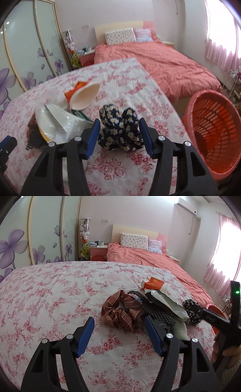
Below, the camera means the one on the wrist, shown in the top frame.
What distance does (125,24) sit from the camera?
1.703 metres

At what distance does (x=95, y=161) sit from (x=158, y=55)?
138.3cm

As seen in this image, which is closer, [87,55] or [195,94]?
[195,94]

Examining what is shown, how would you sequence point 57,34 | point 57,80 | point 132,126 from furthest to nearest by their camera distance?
1. point 57,34
2. point 57,80
3. point 132,126

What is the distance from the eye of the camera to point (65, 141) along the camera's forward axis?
0.102 m

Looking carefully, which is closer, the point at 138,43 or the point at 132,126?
the point at 132,126

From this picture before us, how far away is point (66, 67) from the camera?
1.991 meters

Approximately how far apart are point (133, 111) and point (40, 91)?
18.15 inches

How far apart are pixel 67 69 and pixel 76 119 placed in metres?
2.426

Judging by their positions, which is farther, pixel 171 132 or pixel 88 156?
pixel 171 132

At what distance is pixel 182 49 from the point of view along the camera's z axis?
2259 mm

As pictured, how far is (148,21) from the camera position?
5.590 ft

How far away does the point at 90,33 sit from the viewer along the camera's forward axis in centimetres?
179.3

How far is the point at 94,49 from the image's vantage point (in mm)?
1918

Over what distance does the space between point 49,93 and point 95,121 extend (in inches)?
13.04

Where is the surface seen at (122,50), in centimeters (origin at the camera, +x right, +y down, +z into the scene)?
(4.6, -81.0, 144.3)

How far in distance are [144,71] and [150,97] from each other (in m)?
0.130

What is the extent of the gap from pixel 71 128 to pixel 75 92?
10.6 centimetres

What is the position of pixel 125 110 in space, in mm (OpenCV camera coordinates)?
(7, 19, 138)

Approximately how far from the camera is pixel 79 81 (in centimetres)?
24.7

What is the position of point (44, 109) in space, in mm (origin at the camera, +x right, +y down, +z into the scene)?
(-150, 22, 137)

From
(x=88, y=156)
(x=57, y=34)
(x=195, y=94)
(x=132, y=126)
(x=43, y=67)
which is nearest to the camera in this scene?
(x=88, y=156)

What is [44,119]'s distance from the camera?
0.404ft
